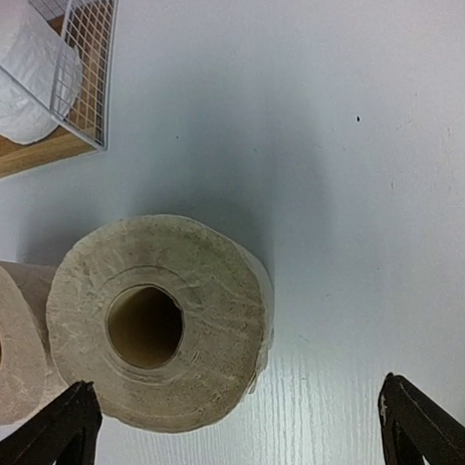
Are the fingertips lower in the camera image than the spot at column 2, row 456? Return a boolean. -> False.
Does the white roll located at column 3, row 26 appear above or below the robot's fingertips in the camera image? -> Above.
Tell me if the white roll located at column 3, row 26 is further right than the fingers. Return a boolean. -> false
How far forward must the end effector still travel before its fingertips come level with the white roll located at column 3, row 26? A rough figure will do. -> Roughly 19 cm.
